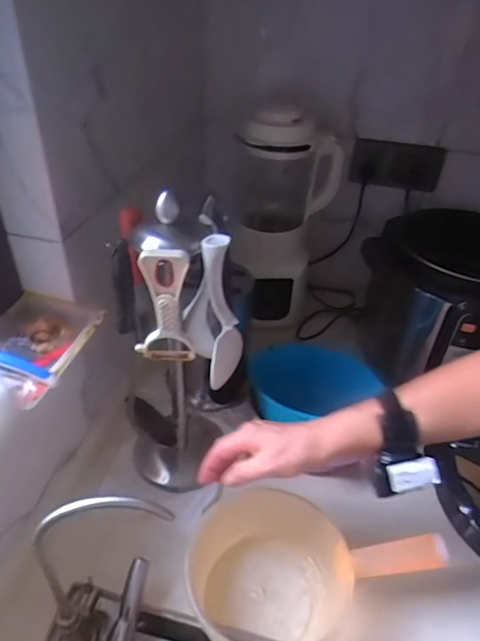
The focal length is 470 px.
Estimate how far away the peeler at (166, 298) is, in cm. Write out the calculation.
Opposite edges: (165, 249), (165, 360)
Actual span parallel to the image plane ≈ 11.9 cm
Span in pixels = 360 - 249 = 111 px
Depth = focal length × actual span / span in pixels = 470 × 11.9 / 111 = 50.4 cm
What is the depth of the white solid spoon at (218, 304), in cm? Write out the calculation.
Opposite edges: (218, 233), (227, 382)
Actual span parallel to the image plane ≈ 16.9 cm
Span in pixels = √((227 - 218)² + (382 - 233)²) = 149 px
Depth = focal length × actual span / span in pixels = 470 × 16.9 / 149 = 53.3 cm
